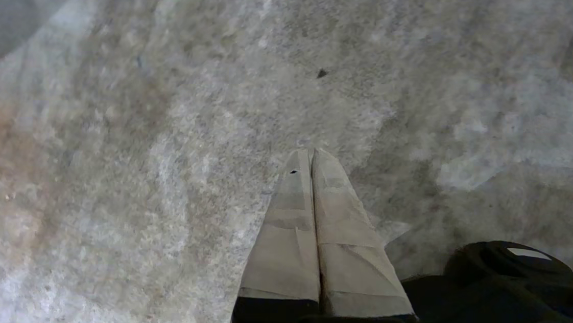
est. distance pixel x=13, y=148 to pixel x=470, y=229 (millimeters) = 703
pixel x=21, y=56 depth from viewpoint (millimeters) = 457
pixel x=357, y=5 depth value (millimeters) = 439
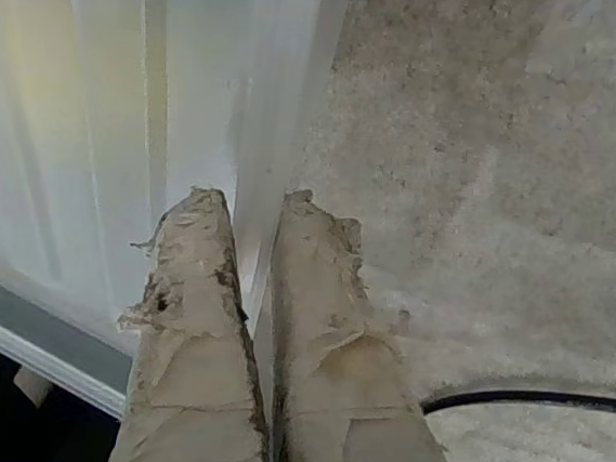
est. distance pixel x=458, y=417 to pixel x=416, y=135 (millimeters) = 178
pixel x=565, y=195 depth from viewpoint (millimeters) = 219
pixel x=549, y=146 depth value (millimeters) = 208
